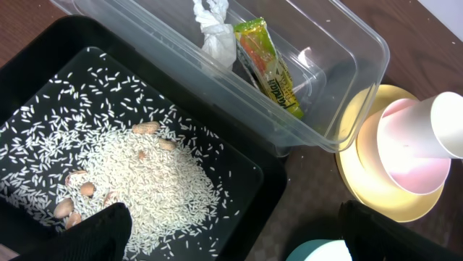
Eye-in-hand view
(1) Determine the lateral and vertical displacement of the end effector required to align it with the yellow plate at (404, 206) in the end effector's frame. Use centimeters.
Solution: The in-plane displacement from the gripper axis to the yellow plate at (404, 206) amounts to 23.1 cm to the right and 15.7 cm down.
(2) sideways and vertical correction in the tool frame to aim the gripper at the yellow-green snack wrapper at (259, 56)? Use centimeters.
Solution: It's 3.1 cm to the right and 2.9 cm up in the gripper's frame.
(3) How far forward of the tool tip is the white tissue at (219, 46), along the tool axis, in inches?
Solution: Estimated 7.8 in.
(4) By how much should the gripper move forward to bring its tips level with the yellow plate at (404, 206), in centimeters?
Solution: 16.8 cm or so.
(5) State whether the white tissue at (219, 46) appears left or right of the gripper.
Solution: Left.
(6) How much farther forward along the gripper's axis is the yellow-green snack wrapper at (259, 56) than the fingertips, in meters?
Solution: About 0.218 m.
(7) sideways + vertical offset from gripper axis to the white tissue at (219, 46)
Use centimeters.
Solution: Aligning the claw with the white tissue at (219, 46) in the gripper frame takes 1.4 cm to the left and 4.2 cm up.
